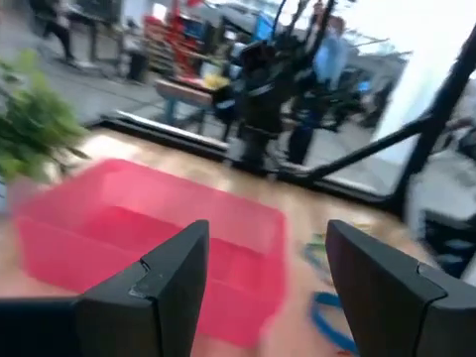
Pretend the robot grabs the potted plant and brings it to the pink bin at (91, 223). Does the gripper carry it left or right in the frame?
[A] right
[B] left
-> A
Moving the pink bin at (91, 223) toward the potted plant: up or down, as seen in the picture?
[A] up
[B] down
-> A
